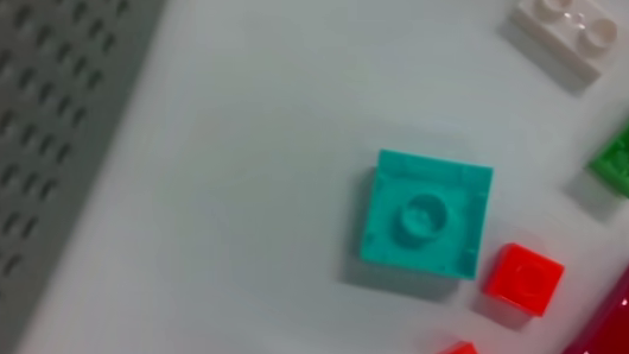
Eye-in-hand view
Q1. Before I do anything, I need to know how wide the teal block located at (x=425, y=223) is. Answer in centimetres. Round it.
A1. 3 centimetres.

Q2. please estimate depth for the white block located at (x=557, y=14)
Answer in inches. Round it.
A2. 8 inches.

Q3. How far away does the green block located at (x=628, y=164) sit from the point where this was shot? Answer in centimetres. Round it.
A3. 20 centimetres.

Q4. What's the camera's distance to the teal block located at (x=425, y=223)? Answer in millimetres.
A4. 204 millimetres.

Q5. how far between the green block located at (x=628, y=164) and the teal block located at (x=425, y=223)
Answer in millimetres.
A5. 57 millimetres.

